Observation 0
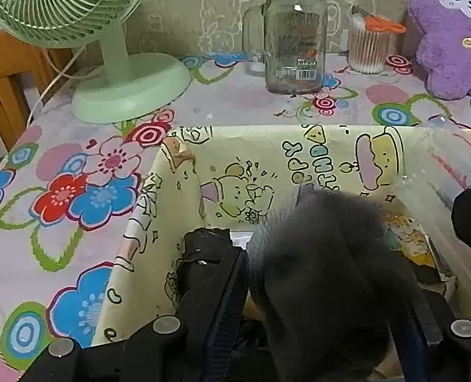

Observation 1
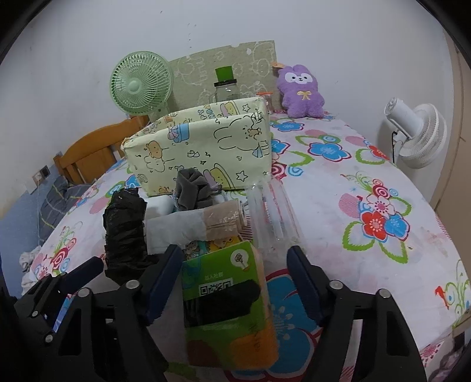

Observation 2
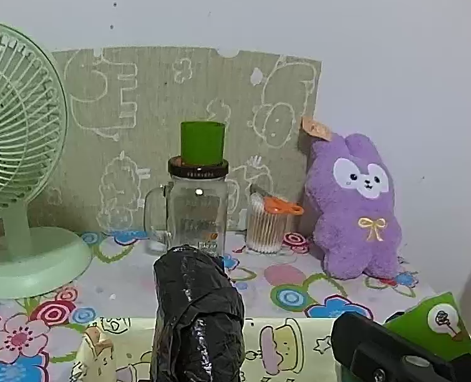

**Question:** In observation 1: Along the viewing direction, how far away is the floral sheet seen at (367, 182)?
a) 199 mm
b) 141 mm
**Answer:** a)

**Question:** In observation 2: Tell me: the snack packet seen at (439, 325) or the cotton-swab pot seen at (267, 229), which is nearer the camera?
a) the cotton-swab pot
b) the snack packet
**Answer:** b)

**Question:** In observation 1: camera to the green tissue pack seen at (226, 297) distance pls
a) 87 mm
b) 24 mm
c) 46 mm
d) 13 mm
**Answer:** a)

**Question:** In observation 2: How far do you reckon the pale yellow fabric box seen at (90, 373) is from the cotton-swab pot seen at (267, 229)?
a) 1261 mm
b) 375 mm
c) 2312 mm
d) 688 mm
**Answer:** b)

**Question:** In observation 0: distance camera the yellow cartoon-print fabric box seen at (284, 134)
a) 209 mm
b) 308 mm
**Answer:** a)

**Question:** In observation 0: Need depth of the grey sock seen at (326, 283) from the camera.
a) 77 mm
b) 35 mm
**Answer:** a)

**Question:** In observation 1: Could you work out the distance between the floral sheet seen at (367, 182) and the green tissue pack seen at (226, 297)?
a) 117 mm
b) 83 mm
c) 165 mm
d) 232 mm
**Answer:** d)

